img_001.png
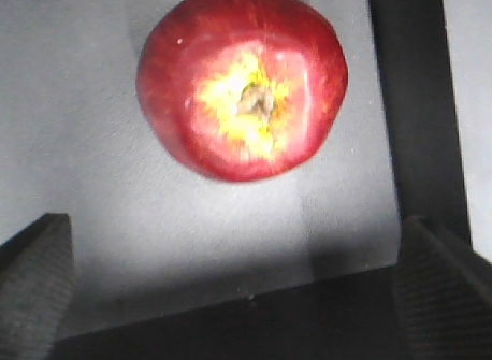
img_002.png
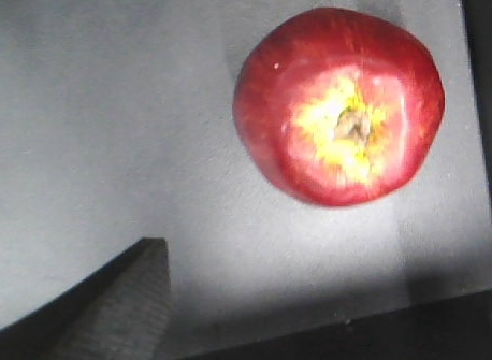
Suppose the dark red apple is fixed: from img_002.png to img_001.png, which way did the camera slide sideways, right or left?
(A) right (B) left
(A) right
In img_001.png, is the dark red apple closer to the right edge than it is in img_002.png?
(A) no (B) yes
(A) no
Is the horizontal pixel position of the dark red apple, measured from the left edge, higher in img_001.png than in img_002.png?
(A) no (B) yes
(A) no
